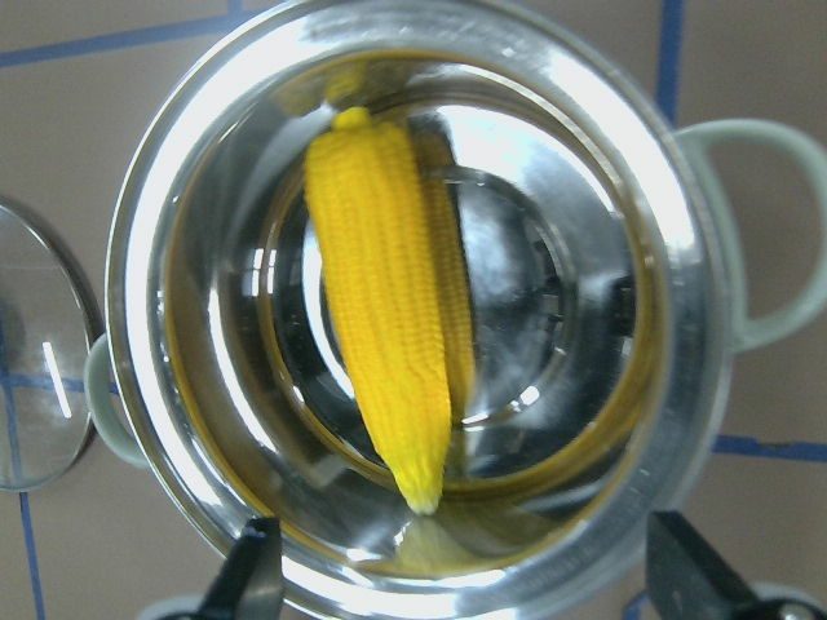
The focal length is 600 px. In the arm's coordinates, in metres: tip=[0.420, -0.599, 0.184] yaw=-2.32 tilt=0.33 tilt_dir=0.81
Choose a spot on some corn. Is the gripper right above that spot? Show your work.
Corn: at (385, 225)
Where the gripper would land: (541, 395)
Offset right in the picture ≈ -0.060 m
Offset up in the picture ≈ 0.086 m
Picture right, in the arm's axes = (cos(yaw), sin(yaw)) = (cos(-2.32), sin(-2.32)) = (-0.681, -0.732)
Picture up, in the arm's axes = (-sin(yaw), cos(yaw)) = (0.732, -0.681)
Move = offset right × picture right + offset up × picture up = -0.060 × (-0.681, -0.732) + 0.086 × (0.732, -0.681) = (0.104, -0.015) m
Goal = tip + move = (0.420, -0.599) + (0.104, -0.015) = (0.524, -0.614) m
Distance to move = √(0.104² + (-0.015)²) = 0.105 m
Lined up (within 0.02 m)? 0.105 ≥ 0.02, so no
